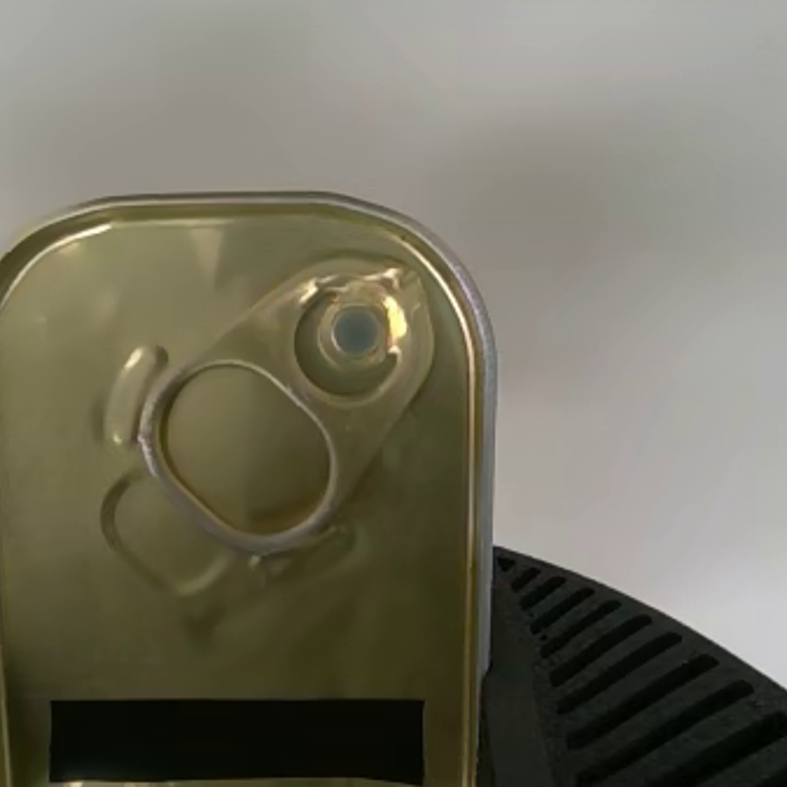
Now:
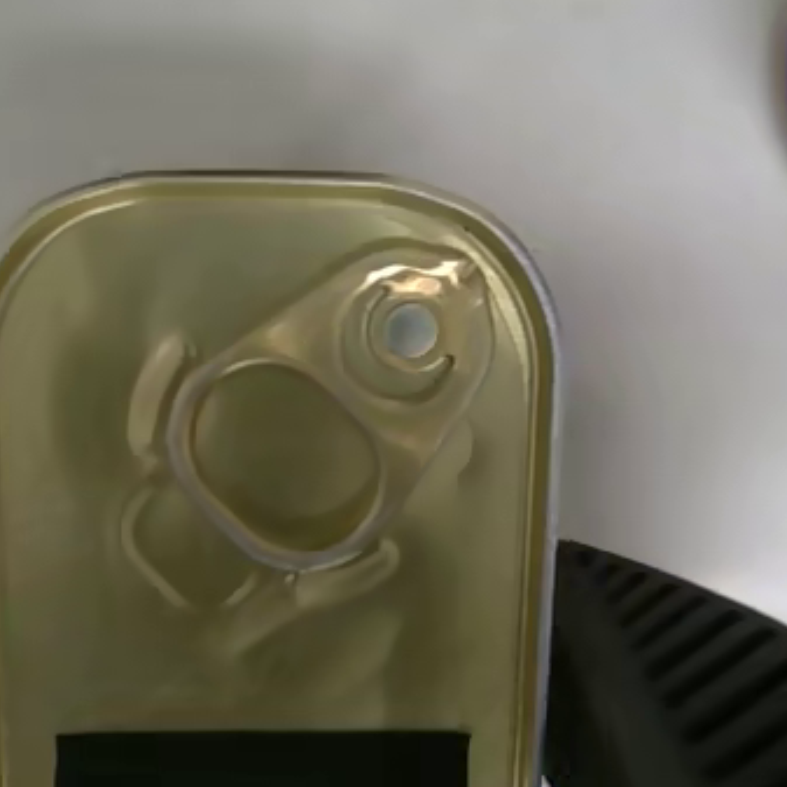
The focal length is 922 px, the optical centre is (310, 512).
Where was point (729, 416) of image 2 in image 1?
out of view
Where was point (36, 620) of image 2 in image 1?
moved
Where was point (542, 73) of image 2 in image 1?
out of view
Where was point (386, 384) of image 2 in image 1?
moved
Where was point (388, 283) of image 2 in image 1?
moved
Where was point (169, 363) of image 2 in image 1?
moved
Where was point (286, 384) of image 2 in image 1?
moved
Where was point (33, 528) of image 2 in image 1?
moved
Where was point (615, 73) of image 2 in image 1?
out of view
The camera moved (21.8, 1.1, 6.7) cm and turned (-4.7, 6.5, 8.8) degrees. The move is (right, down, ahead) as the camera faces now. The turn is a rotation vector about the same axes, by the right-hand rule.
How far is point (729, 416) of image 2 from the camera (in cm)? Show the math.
Match in image 1: out of view, so can't triangulate
Depth: about 13.5 cm
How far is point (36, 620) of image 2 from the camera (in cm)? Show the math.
Match in image 1: it moved, so can't triangulate
Depth: about 9.1 cm
